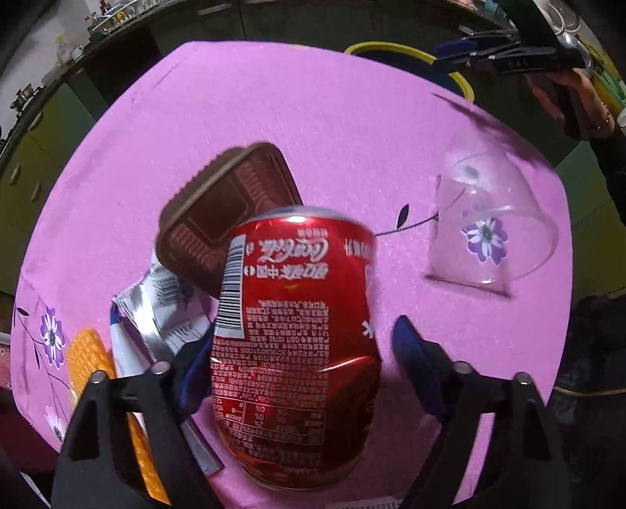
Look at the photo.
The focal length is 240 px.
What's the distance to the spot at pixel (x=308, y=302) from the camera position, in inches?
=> 3 inches
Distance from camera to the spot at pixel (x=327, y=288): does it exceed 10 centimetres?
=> No
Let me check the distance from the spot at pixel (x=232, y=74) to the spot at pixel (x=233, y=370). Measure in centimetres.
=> 28 centimetres
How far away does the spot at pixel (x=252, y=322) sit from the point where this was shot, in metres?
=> 0.08 metres
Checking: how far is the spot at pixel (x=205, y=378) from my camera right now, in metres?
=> 0.08 metres
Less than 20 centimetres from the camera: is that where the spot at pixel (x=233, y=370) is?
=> Yes
